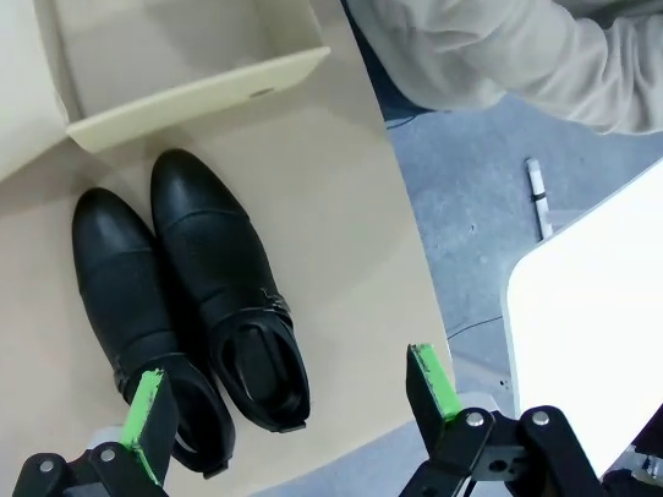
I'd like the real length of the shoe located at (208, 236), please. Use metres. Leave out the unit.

0.264

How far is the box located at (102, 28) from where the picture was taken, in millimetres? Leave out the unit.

398

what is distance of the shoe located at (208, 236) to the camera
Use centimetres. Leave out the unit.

37.3

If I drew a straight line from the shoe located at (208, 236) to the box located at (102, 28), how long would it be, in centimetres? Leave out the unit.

24.1

